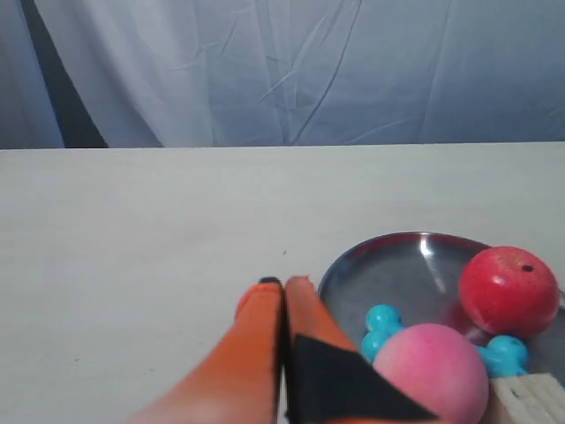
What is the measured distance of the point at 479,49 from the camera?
28.67 inches

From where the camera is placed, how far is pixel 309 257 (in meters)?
0.468

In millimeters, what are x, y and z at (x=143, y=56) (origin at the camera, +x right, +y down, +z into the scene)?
(-226, -222, 717)

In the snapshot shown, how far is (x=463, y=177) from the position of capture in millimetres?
613

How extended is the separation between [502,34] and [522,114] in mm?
164

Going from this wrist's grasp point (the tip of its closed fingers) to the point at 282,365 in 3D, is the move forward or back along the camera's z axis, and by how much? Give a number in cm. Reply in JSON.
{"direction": "back", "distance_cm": 1.8}

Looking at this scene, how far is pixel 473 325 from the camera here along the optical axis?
391 millimetres

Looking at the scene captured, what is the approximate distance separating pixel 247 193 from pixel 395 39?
0.378 metres

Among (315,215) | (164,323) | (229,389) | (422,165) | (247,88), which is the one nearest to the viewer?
(229,389)

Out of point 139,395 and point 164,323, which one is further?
point 164,323

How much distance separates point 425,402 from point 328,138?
23.72 inches

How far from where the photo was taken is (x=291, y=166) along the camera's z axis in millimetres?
621

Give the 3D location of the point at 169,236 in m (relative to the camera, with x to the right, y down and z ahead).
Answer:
(-0.125, 0.049, 0.487)

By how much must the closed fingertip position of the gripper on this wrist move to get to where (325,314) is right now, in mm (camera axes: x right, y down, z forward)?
(8, -5, -24)

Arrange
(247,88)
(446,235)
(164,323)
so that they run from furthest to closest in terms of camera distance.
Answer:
(247,88)
(446,235)
(164,323)

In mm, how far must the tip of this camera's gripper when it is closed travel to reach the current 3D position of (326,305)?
288

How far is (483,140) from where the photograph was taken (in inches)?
32.89

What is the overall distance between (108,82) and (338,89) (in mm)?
398

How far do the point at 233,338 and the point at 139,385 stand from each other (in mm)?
304

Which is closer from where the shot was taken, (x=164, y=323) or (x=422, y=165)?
(x=164, y=323)

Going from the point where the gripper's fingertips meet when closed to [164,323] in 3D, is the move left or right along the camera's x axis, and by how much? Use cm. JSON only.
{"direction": "left", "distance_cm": 10.6}

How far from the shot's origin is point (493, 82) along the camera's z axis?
764mm

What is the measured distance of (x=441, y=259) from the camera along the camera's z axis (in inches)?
18.08

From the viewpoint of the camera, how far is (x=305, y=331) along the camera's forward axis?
87 mm

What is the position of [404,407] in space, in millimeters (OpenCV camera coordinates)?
(18, 31, 63)

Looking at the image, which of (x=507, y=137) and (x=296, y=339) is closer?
(x=296, y=339)

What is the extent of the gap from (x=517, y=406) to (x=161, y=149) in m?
0.526
